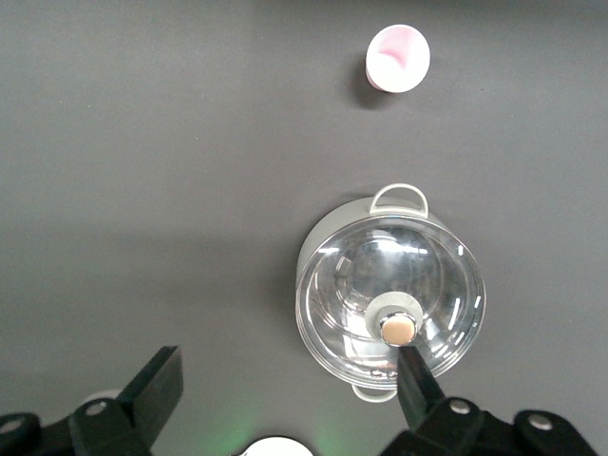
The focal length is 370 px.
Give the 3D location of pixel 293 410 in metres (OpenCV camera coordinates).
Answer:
(-0.025, 0.330, 0.665)

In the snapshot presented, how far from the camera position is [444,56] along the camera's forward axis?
516 mm

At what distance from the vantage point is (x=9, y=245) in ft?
1.97

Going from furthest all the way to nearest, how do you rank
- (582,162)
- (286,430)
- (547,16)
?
(286,430)
(582,162)
(547,16)

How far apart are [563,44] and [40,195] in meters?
0.81

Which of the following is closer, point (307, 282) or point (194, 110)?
point (307, 282)

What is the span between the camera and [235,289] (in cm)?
60.9

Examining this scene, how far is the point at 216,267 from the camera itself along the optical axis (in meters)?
0.60

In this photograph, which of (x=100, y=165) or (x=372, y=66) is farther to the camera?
(x=100, y=165)

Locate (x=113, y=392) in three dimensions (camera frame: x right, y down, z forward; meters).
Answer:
(-0.351, 0.297, 0.662)

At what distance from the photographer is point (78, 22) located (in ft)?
1.69

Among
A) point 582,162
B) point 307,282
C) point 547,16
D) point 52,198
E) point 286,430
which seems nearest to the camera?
point 307,282

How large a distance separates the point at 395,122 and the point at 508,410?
1.796 ft

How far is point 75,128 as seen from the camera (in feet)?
1.81

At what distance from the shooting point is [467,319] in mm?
480

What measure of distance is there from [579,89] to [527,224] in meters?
0.20

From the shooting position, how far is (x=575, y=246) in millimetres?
575

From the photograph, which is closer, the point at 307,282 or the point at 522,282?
the point at 307,282

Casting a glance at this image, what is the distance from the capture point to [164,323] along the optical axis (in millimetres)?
628

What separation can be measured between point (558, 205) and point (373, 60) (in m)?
0.36

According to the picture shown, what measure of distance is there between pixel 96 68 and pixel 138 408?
565 millimetres

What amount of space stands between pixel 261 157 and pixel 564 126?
17.61 inches

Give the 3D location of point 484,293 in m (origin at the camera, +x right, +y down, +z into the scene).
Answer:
(0.220, 0.079, 0.454)
